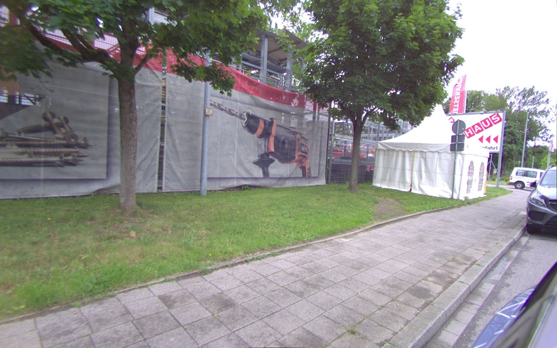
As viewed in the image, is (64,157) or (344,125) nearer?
(64,157)

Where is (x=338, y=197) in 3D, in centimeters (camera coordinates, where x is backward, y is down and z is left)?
(-940, 86, -208)

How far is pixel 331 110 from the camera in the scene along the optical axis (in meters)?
12.8

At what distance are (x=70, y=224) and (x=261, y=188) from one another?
6675 mm

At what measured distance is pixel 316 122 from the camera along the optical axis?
509 inches

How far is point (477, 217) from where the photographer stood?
8.38 metres

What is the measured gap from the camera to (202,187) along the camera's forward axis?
28.1 feet

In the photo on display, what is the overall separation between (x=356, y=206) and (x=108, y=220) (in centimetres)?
614

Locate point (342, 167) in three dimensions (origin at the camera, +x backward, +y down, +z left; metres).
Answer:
(-14.89, -0.14, -3.52)

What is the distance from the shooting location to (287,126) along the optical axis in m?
11.7

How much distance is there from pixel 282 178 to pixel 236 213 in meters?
5.47

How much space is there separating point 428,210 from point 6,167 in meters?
10.6

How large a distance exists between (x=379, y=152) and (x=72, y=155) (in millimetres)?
13062

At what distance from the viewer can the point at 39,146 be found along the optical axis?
20.9 feet

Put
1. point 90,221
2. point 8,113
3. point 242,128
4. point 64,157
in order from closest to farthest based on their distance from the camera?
point 90,221
point 8,113
point 64,157
point 242,128

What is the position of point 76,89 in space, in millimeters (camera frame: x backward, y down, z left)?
(-6776, -1840, 4657)

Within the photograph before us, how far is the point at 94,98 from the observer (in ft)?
23.1

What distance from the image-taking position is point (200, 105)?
9.00 m

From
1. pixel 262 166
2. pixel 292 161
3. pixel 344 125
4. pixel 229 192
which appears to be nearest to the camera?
pixel 229 192

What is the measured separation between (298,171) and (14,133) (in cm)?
915

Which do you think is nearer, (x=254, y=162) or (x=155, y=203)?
(x=155, y=203)

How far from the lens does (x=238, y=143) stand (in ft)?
33.2

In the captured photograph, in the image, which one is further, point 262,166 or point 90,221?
point 262,166
